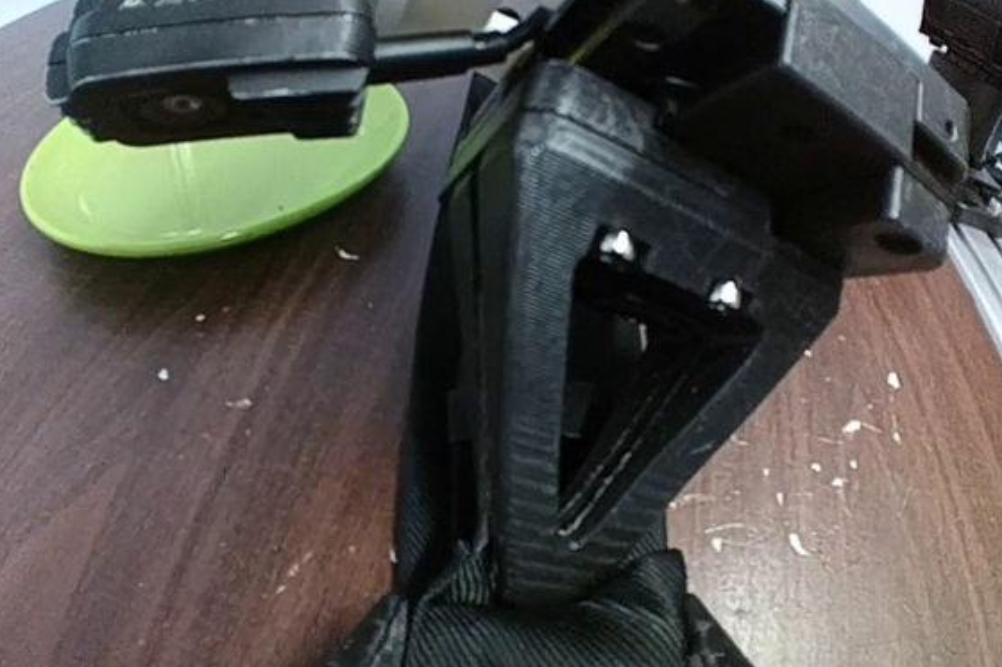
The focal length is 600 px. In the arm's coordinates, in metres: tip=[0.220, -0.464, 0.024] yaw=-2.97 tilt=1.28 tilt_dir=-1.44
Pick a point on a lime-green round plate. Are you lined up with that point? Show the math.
Lime-green round plate: at (101, 197)
Where the gripper would land, going straight down: (538, 625)
Error right in the picture ≈ -0.159 m
Error up in the picture ≈ 0.125 m
Picture right, in the arm's axes = (cos(yaw), sin(yaw)) = (cos(-2.97), sin(-2.97)) = (-0.985, -0.171)
Picture up, in the arm's axes = (-sin(yaw), cos(yaw)) = (0.171, -0.985)
Move = error right × picture right + error up × picture up = -0.159 × (-0.985, -0.171) + 0.125 × (0.171, -0.985) = (0.178, -0.096) m
Goal = tip + move = (0.220, -0.464) + (0.178, -0.096) = (0.398, -0.560) m
Distance to move = √(0.178² + (-0.096)²) = 0.202 m
Lined up (within 0.02 m)? 0.202 ≥ 0.02, so no
